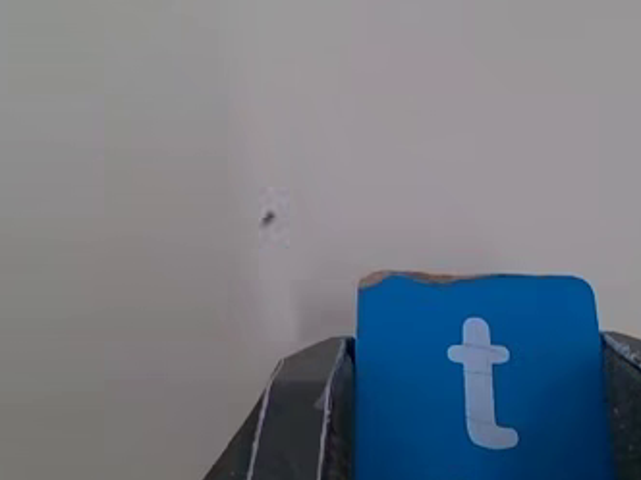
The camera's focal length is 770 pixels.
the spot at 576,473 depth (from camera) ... 8.7 cm
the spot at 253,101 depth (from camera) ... 14.1 cm
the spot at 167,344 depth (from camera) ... 11.5 cm
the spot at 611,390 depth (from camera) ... 9.0 cm
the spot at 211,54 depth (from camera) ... 14.6 cm
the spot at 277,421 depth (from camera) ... 7.4 cm
